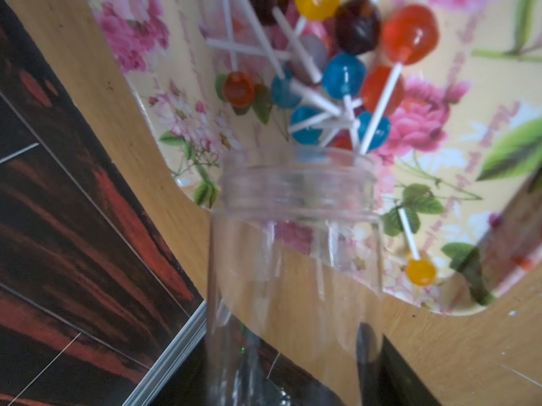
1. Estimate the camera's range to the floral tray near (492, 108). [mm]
Roughly 68 millimeters
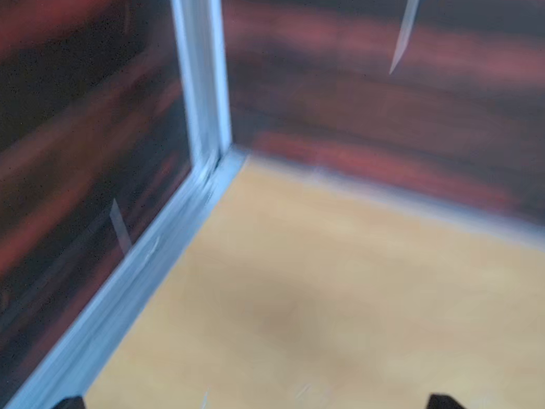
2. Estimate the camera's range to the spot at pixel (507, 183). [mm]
Roughly 393 millimeters
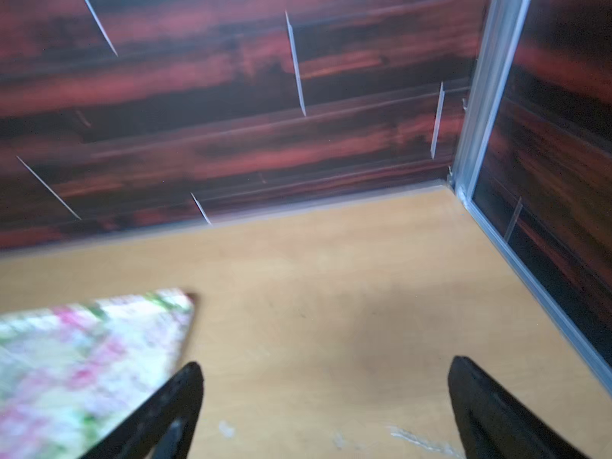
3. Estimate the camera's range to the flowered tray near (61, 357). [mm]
Roughly 341 millimeters
